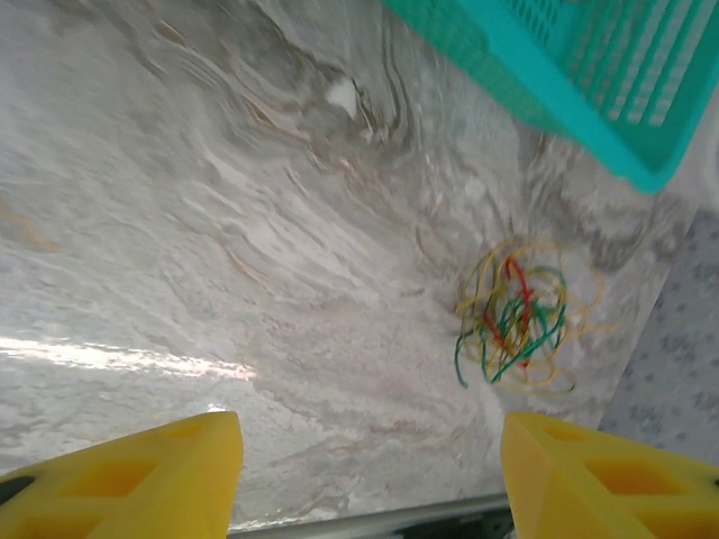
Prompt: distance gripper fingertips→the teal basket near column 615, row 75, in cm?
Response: Around 32.9 cm, I'd say.

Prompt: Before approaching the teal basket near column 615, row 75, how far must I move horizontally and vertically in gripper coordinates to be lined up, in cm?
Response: It's 17.3 cm right and 6.3 cm up in the gripper's frame.

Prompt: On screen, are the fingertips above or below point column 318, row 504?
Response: In the image, the fingertips are above point column 318, row 504.

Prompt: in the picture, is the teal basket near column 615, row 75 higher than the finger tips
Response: Yes.

